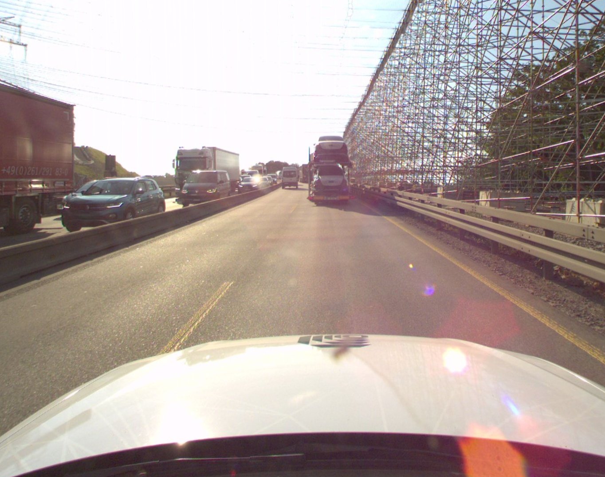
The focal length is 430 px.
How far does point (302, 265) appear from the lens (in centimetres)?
761

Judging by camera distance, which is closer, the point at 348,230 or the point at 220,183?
the point at 348,230

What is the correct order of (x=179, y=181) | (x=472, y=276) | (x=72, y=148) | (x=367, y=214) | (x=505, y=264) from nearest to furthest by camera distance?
1. (x=472, y=276)
2. (x=505, y=264)
3. (x=72, y=148)
4. (x=367, y=214)
5. (x=179, y=181)

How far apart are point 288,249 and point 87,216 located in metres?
6.60

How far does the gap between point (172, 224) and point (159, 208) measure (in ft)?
6.24

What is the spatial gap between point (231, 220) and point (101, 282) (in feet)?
29.5

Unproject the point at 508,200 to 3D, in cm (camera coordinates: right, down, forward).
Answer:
(924, -164, 1856)

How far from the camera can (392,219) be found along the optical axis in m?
14.6

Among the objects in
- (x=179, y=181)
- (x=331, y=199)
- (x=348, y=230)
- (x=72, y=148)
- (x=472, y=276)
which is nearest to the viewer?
(x=472, y=276)

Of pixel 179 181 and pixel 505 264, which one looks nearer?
pixel 505 264

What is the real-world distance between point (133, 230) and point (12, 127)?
15.0 ft

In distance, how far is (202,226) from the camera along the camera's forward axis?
13986mm

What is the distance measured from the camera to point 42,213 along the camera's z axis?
1350cm

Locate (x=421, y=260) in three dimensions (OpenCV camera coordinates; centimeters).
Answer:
(212, 37, 759)

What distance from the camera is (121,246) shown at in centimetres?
1003

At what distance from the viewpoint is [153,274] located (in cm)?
710

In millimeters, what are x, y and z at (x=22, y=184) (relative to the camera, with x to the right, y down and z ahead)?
(-7743, -1551, 12430)

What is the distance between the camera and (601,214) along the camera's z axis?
1006 cm

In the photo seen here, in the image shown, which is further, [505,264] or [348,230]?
[348,230]

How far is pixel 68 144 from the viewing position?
14410mm

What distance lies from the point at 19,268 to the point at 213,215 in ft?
35.4

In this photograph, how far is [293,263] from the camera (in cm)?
787

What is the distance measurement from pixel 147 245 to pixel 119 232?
30.7 inches
